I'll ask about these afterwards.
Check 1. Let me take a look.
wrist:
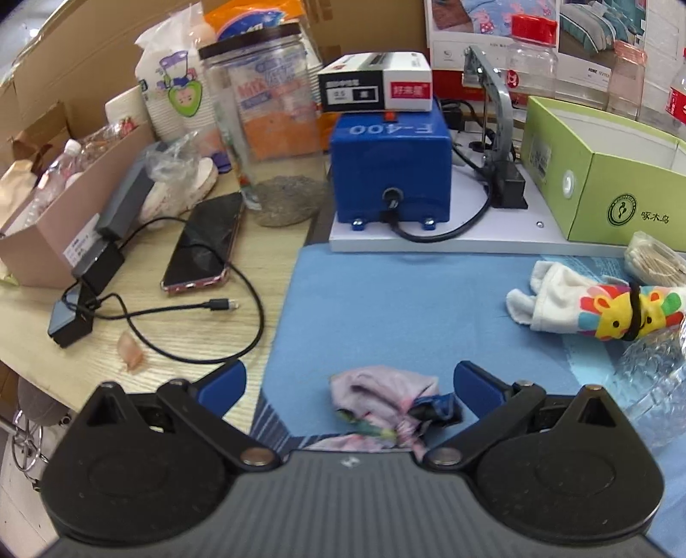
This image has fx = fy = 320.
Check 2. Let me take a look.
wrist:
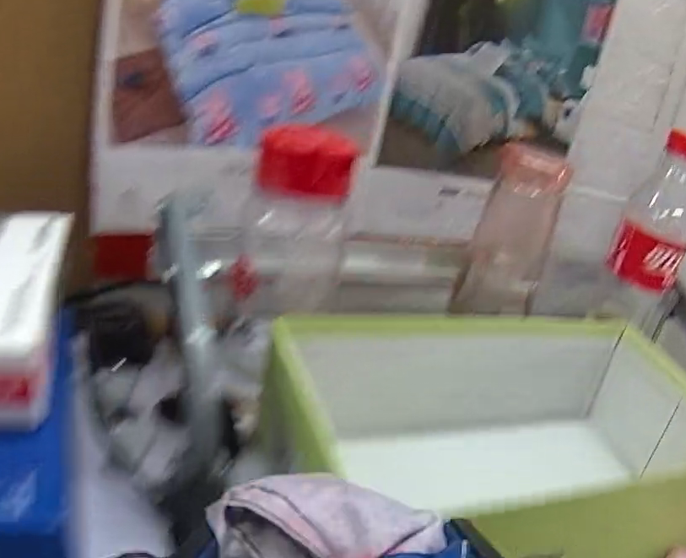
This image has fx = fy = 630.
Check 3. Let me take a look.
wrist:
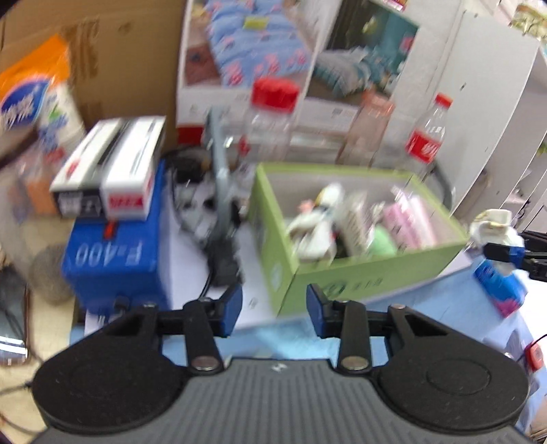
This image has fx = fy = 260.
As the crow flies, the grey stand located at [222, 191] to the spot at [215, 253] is 2.7 inches.
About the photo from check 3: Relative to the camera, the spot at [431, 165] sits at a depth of 16.2 inches.
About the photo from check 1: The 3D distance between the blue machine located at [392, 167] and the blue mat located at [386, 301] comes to 4.0 inches.
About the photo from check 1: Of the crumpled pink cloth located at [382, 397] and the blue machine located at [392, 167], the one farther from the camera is the blue machine.
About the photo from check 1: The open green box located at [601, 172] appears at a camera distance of 7.1 inches.
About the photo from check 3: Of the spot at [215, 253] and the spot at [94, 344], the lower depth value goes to the spot at [94, 344].
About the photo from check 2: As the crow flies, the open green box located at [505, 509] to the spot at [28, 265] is 9.9 inches.
